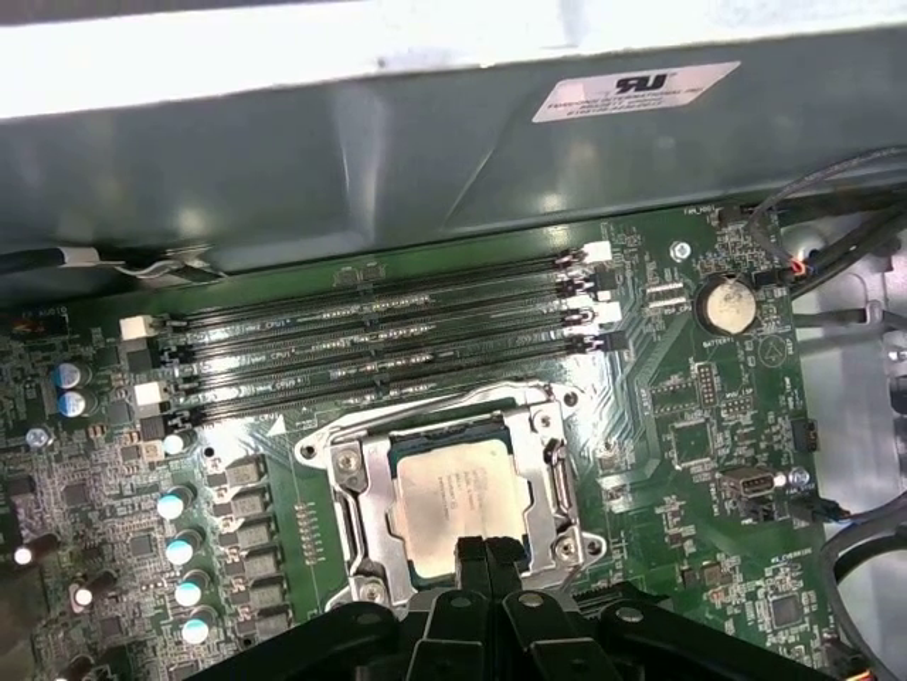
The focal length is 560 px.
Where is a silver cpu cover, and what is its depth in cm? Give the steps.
Pixel: (496, 475)
Endpoints: (336, 514), (573, 477)
Size in the image = √((573 - 336)² + (514 - 477)²) = 240 px
True size ≈ 8.3 cm
Distance from the camera = focal length · true size / size in the image = 560 · 8.3 / 240 = 19.4 cm
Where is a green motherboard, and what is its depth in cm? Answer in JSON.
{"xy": [682, 362], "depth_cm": 21.2}
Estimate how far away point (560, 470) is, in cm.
19.9
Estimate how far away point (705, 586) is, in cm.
21.4
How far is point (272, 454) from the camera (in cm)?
18.9
